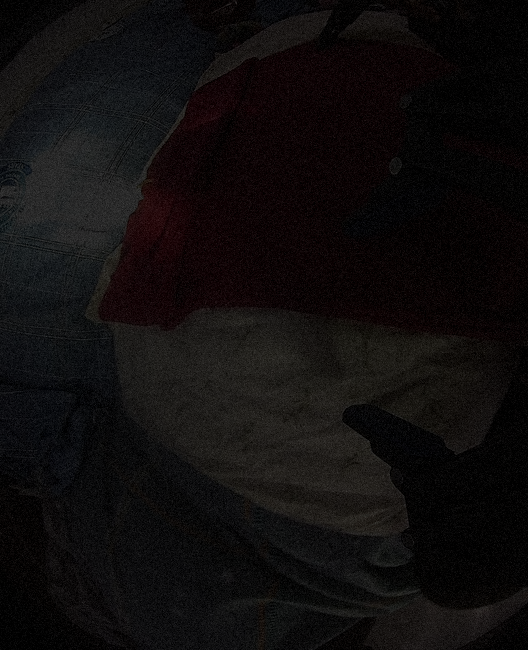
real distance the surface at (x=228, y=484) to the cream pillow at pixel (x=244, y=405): 80mm
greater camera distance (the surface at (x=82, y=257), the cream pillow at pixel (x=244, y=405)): the surface at (x=82, y=257)
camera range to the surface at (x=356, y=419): 96mm
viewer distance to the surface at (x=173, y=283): 217mm
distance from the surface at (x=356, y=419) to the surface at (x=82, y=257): 476mm
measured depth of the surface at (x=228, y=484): 179mm
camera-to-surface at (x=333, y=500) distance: 129mm
